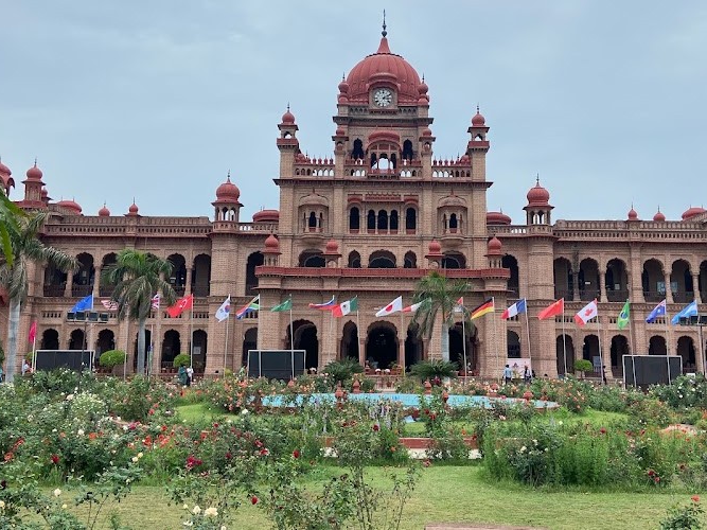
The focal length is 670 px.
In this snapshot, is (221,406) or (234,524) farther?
(221,406)

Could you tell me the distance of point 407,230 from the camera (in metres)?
39.3

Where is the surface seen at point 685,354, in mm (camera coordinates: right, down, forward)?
(21178, 5714, 42053)

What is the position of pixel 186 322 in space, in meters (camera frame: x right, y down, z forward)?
(-9.96, 3.43, 39.85)

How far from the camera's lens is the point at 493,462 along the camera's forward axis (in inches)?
420

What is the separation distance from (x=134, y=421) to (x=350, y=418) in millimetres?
6415

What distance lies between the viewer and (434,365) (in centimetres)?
2684

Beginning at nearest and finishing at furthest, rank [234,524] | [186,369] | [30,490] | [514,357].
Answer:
1. [30,490]
2. [234,524]
3. [186,369]
4. [514,357]

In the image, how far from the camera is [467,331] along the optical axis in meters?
34.7

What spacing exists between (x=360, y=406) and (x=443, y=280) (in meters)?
15.4

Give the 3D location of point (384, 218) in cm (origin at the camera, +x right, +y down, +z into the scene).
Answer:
(185, -278, 4006)

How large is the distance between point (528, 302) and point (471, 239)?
4990mm

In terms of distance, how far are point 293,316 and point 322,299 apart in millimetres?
1819

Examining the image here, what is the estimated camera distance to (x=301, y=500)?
6380 millimetres

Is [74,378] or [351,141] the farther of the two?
[351,141]

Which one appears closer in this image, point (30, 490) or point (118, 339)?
point (30, 490)

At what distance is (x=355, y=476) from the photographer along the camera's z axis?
7302 millimetres

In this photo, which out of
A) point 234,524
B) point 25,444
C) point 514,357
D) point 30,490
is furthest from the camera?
point 514,357

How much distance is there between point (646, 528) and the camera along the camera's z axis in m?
7.81

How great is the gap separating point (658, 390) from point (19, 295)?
22767mm

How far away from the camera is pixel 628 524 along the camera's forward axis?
8055mm

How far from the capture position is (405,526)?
7.98 meters

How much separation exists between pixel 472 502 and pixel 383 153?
34.4 metres
